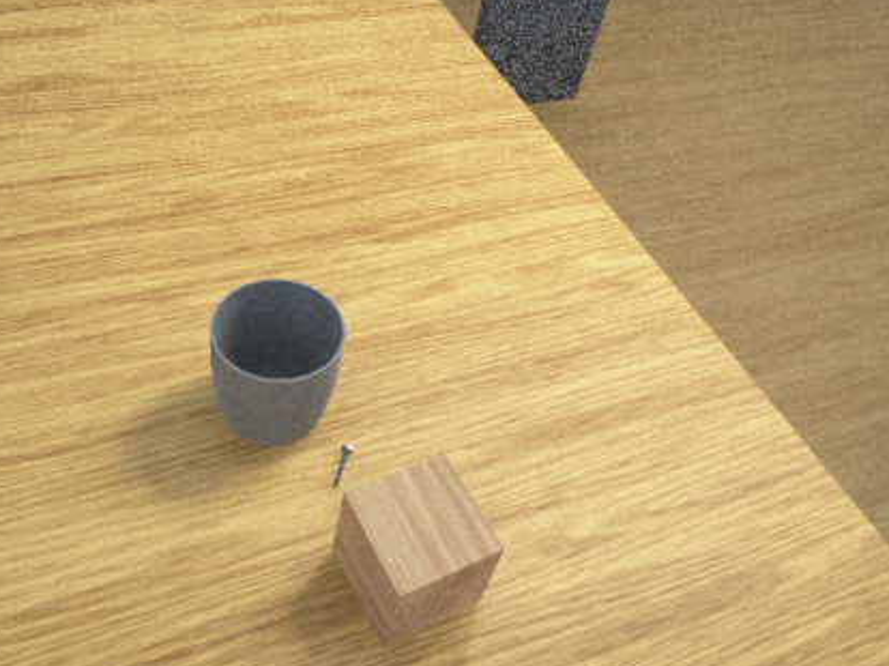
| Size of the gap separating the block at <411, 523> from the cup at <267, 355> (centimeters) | 5.9cm |
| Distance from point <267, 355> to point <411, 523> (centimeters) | 15.7cm |
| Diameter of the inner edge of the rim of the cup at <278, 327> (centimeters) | 6.8cm |
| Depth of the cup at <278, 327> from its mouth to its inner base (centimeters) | 6.6cm |
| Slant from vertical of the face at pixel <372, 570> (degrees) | 1 deg |
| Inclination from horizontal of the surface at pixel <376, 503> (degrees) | 0 deg |
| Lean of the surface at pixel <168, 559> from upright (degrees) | 90 deg |
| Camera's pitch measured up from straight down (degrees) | 42 deg |
